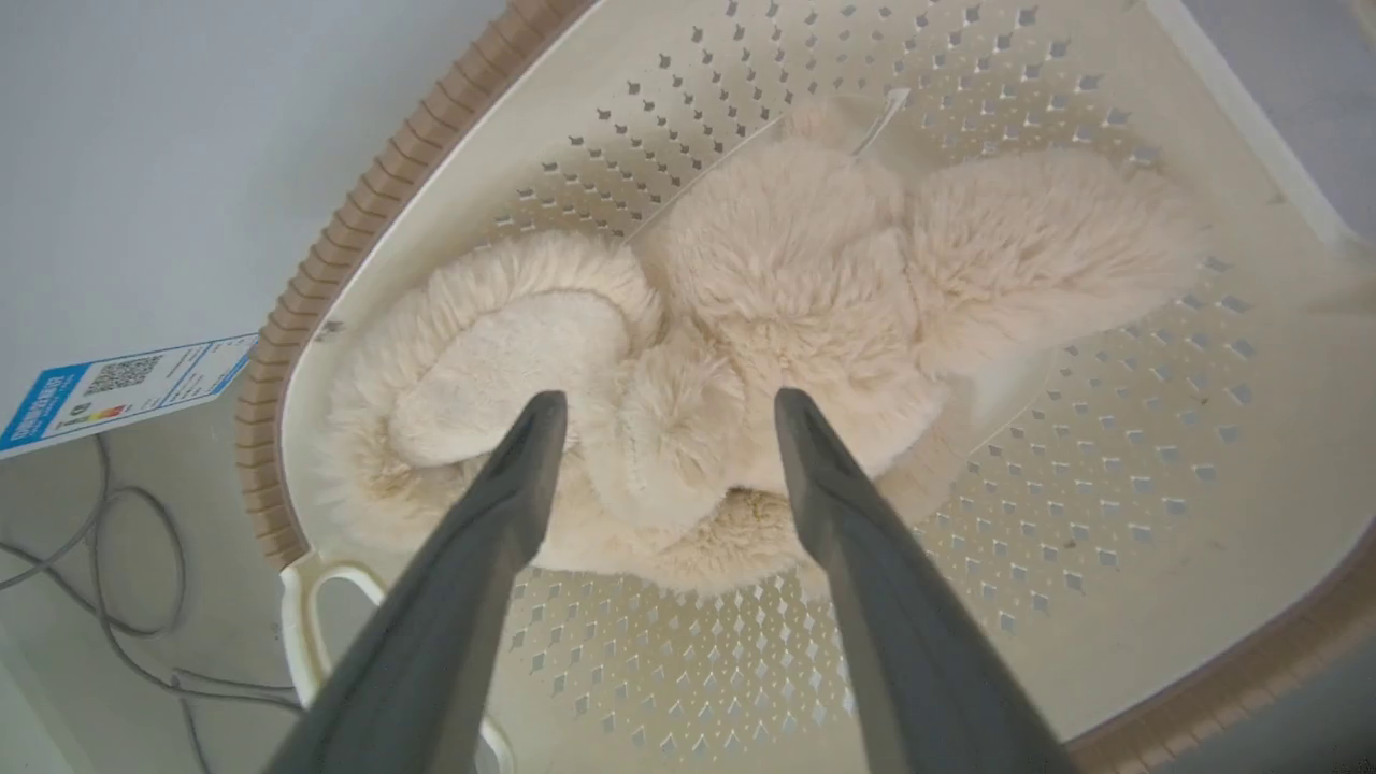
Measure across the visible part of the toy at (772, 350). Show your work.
Real size ≈ 26.3 cm
Opposite edges: (352, 536), (1166, 177)
Apparent size = √((1166 − 352)² + (536 − 177)²) = 890 px
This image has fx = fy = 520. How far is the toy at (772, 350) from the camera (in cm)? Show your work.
Distance = focal length × real size ÷ apparent size = 520 × 26.3 ÷ 890 = 15.4 cm
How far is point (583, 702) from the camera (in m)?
0.22
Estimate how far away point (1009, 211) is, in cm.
14.2
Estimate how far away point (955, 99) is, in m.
0.18
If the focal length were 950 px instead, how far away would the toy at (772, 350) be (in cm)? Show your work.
Distance = focal length × real size ÷ apparent size = 950 × 26.3 ÷ 890 = 28.1 cm
